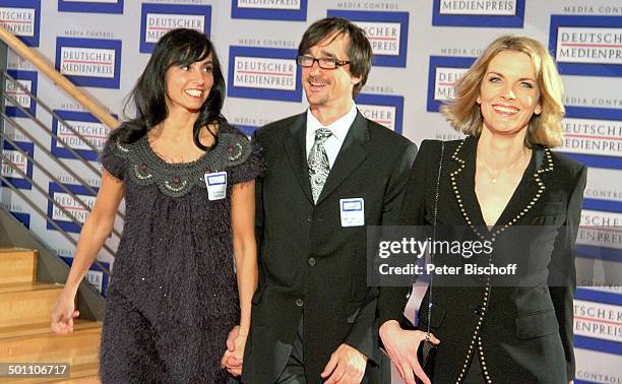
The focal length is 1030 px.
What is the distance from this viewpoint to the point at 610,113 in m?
4.98

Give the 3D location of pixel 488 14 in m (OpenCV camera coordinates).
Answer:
(0.91, -0.91, 5.29)

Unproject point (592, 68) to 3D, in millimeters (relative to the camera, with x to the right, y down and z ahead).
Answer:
(1360, -598, 5004)

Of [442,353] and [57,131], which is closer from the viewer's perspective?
[442,353]

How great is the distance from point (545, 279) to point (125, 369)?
1.51 metres

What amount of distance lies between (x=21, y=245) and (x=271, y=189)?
3.66 metres

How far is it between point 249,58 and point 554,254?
3.53 m

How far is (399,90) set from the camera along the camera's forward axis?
18.4ft

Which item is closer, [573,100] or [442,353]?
[442,353]

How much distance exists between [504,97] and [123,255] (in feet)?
5.04

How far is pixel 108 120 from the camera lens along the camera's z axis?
6.24m

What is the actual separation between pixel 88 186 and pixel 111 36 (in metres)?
1.04

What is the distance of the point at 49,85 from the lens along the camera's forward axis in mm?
7098

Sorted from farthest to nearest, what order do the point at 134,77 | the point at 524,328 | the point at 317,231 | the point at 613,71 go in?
the point at 134,77 > the point at 613,71 > the point at 317,231 > the point at 524,328

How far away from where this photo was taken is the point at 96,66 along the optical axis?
6.84 meters

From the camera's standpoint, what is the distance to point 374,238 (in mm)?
3500

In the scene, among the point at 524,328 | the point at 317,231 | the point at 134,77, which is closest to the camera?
the point at 524,328

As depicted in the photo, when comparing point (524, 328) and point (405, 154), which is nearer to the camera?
point (524, 328)

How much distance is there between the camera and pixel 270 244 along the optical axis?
362 centimetres

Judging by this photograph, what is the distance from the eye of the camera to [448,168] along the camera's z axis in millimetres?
3053

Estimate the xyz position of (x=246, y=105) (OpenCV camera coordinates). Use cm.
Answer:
(-39, -52, 621)

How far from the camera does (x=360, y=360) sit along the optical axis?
11.5ft

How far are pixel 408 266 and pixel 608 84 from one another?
2.29 metres
